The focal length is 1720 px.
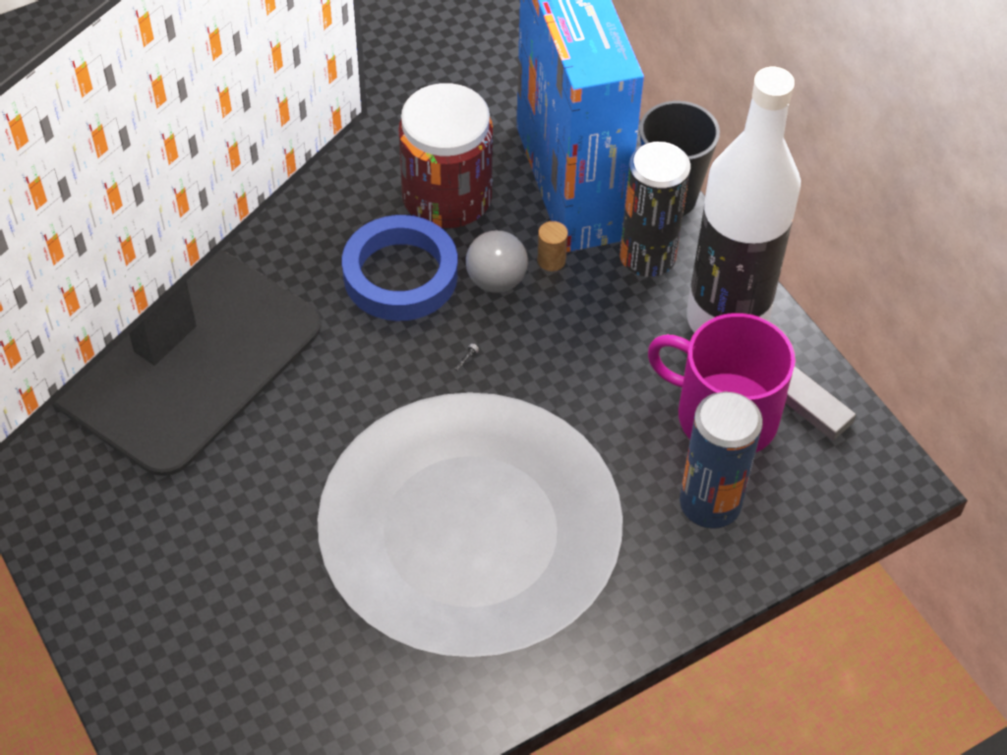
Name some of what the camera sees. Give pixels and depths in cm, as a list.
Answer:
- box (578, 113): 147.1 cm
- ball (497, 261): 155.1 cm

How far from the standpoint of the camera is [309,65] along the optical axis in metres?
1.469

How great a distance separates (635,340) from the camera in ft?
5.135

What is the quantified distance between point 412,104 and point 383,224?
0.382ft

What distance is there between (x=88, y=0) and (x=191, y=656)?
780mm

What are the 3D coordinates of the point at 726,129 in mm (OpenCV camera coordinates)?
(286, -319, 2208)

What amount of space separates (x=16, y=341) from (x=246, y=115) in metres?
0.271

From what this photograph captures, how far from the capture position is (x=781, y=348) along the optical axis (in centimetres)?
147.0

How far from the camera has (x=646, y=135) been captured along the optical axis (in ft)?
5.290

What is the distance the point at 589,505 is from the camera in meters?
1.448

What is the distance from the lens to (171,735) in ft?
4.392

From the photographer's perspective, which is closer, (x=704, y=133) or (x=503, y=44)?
(x=704, y=133)

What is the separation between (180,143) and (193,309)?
0.236 meters

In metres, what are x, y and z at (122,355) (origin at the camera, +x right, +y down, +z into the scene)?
(-0.340, -0.020, 1.536)

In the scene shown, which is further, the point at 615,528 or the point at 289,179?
the point at 289,179

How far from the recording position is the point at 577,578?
55.40 inches

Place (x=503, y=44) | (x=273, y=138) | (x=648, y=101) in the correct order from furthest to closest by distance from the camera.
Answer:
(x=648, y=101)
(x=503, y=44)
(x=273, y=138)

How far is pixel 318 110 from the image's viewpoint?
1.520 metres
